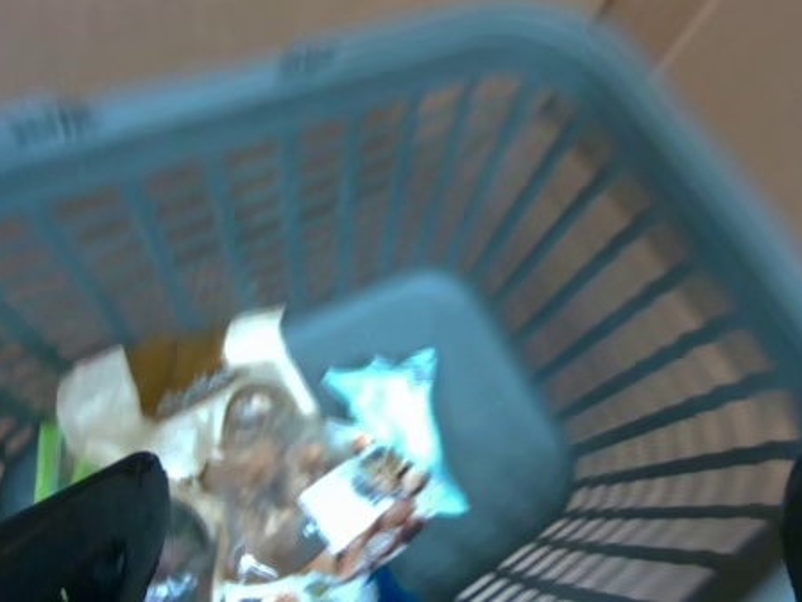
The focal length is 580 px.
Question: How far across, left or right, is the blue crinkled plastic biscuit packet from the jaws in centimetres? Round it. Positive means left.
Answer: 7

Question: What is the depth gap between the gripper fingertips and the blue crinkled plastic biscuit packet, along the approach direction only in centimetres? Round it.
Answer: 29

